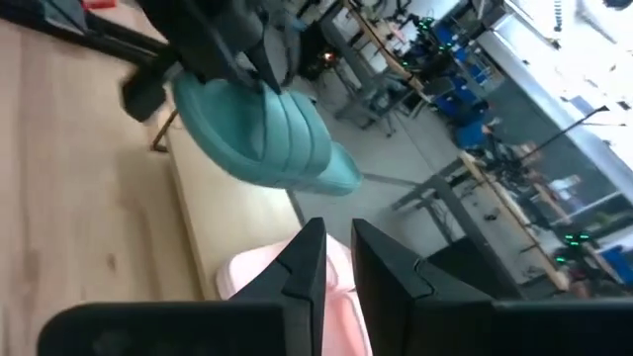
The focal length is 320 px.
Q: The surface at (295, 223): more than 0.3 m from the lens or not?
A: yes
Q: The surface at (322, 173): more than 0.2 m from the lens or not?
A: yes
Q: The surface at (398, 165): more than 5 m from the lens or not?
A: no
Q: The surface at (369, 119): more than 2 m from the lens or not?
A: yes
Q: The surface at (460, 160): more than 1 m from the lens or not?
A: yes
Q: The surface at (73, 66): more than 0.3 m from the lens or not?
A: yes
